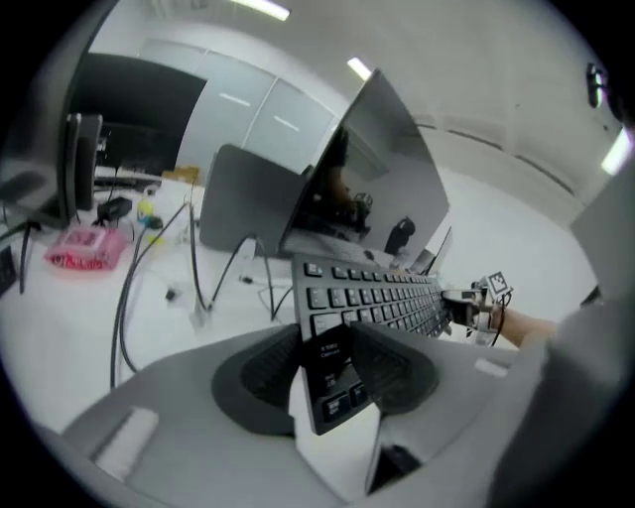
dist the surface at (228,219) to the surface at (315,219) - 215 mm
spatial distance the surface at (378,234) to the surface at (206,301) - 418 mm
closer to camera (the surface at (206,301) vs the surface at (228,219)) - The surface at (206,301)
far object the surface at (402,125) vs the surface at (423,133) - The surface at (423,133)
